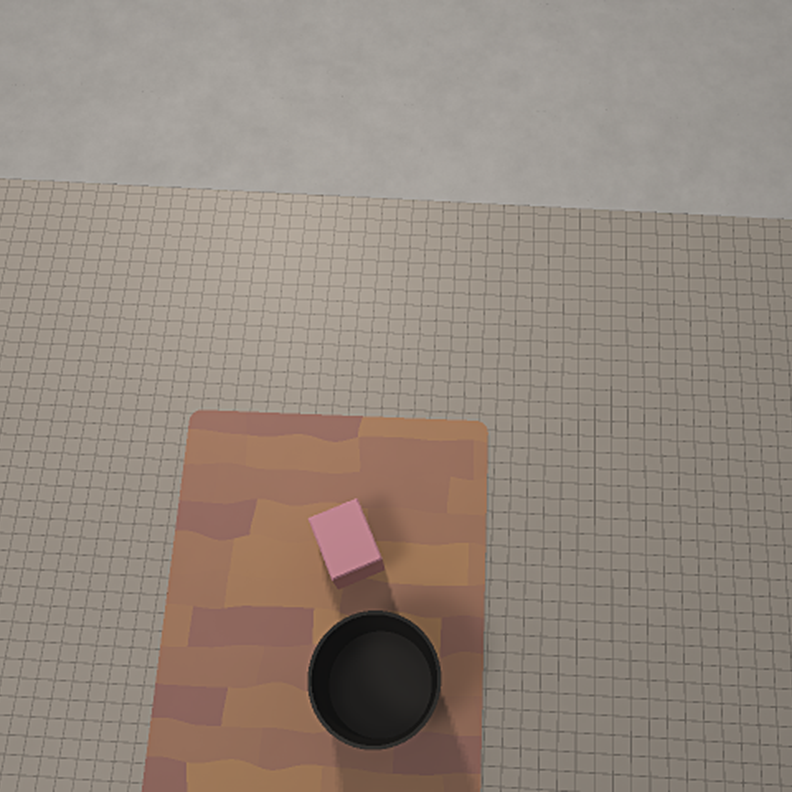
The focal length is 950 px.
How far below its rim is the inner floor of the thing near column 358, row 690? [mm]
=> 91 mm
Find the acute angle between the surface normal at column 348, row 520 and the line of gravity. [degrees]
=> 0 deg
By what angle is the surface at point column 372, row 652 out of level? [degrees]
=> 0 deg
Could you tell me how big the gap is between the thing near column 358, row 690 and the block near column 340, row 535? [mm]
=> 36 mm
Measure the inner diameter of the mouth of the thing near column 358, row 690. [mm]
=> 86 mm
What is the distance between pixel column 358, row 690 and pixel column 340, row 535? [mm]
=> 122 mm
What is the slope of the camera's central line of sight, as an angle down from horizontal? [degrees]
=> 71 deg
